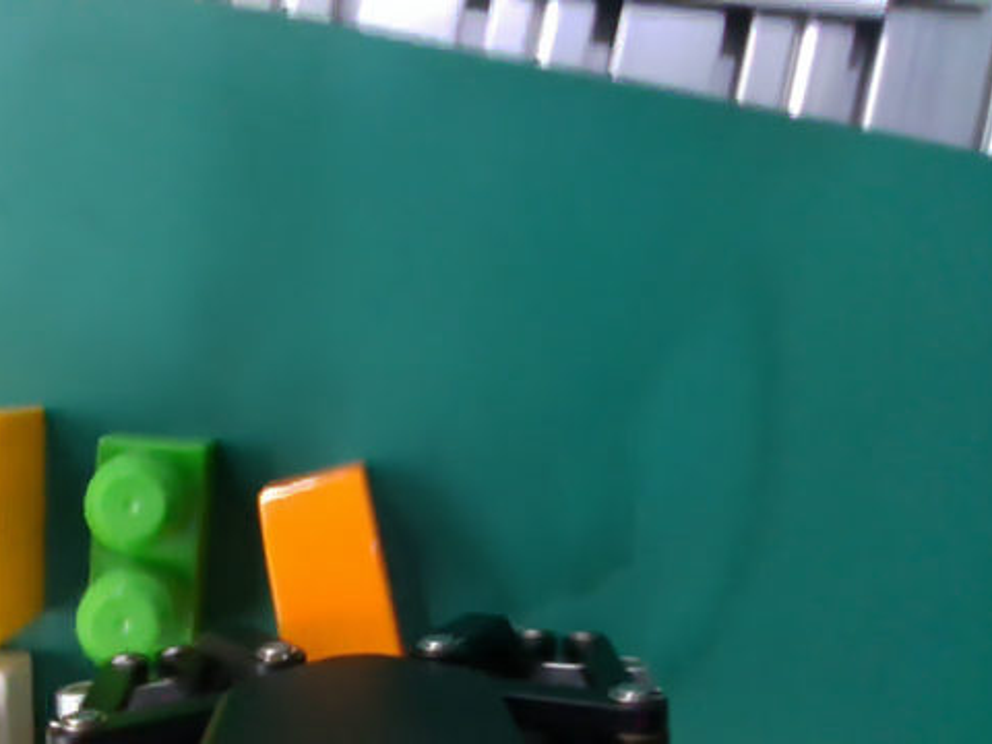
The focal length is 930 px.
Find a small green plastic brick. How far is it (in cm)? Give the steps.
Pixel: (145, 499)
Endpoints: (91, 546), (200, 555)
Size in pixels = √((200 - 91)² + (555 - 546)²) = 109 px
Physical size ≈ 3.1 cm
Distance = focal length × physical size / size in pixels = 930 × 3.1 / 109 = 26.4 cm
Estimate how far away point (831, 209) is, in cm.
28.6
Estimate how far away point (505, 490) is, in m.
0.290
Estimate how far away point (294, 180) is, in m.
0.287
